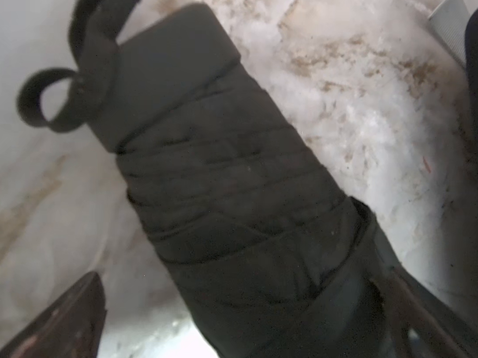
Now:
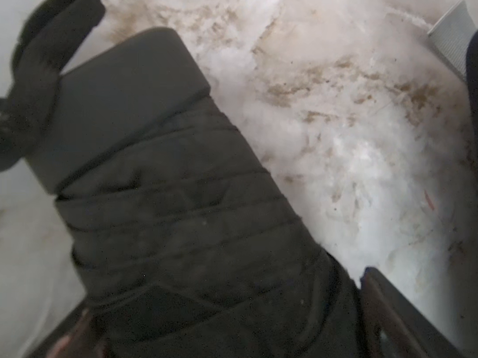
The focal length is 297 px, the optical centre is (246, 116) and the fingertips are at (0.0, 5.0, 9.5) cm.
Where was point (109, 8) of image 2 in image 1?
out of view
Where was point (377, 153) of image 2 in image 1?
[383, 121]
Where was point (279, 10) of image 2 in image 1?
out of view
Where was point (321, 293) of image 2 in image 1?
[348, 227]
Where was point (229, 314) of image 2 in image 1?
[275, 240]
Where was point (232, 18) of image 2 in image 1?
out of view
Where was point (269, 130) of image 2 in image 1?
[292, 96]
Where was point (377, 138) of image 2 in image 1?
[383, 107]
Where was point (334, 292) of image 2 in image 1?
[361, 226]
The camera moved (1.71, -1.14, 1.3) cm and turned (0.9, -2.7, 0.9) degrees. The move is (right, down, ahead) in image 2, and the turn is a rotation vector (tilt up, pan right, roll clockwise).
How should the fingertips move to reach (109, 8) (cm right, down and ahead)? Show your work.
Match in image 1: out of view, so can't triangulate
Estimated depth ≈ 10.4 cm
Right of the camera ≈ -4.8 cm
Down from the camera ≈ -3.6 cm
Offset = (right, down, depth) - fingertips = (-4.8, -3.6, 10.4) - (0.0, 5.0, 9.5) = (-4.8, -8.6, 0.9) cm
Between the fingers? no
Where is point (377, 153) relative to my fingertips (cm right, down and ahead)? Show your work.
Match in image 1: (383, 121)
Lens distortion: small
With the camera's turn undone = (383, 121) rotated by (-0.9, 2.7, -0.9) degrees = (401, 124)
Disparity in y = 124 - 153 = -29 px
Pixels from centre = 124 - 116 = 8 px
Depth = (focal length · move down - pixels from centre · move ahead) / disparity = (297 · (-1.14) - 8 · 1.3) / (-29) = (-338.58 - 10.4) / (-29) = -348.98 / (-29) = 12.0 cm
Right of the camera = (x - centre x) · depth / focal length = (377 - 246) · 12.0 / 297 = 5.3 cm
Down from the camera = (y - centre y) · depth / focal length = (153 - 116) · 12.0 / 297 = 1.5 cm
Offset = (right, down, depth) - fingertips = (5.3, 1.5, 12.0) - (0.0, 5.0, 9.5) = (5.3, -3.5, 2.5) cm
Between the fingers? no
